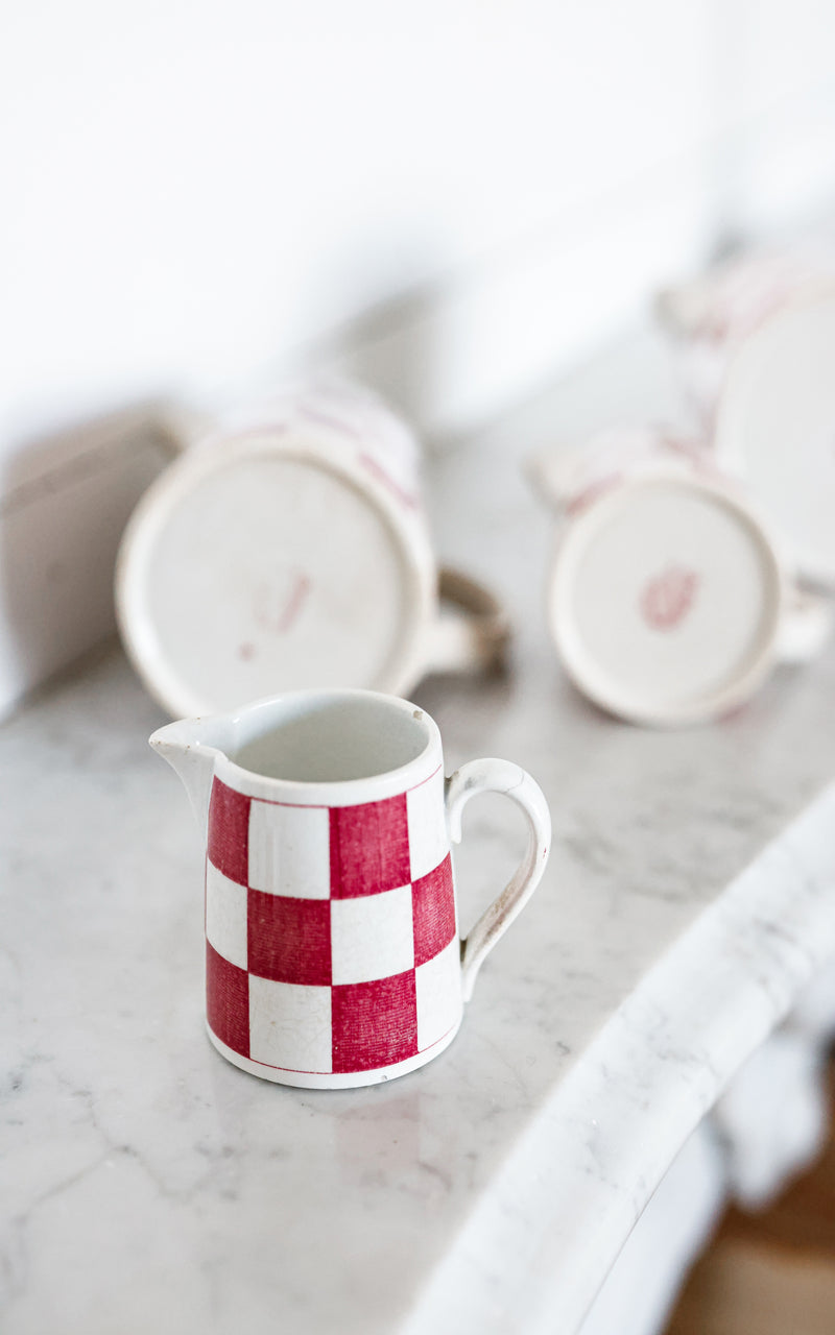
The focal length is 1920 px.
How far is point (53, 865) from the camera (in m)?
0.65
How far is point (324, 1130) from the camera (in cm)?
53.2
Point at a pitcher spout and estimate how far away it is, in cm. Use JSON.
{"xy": [192, 757], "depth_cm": 53.6}
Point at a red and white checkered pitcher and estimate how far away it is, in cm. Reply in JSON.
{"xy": [338, 882], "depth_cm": 51.6}
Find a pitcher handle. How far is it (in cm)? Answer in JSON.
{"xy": [526, 867], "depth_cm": 55.3}
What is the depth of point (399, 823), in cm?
51.9
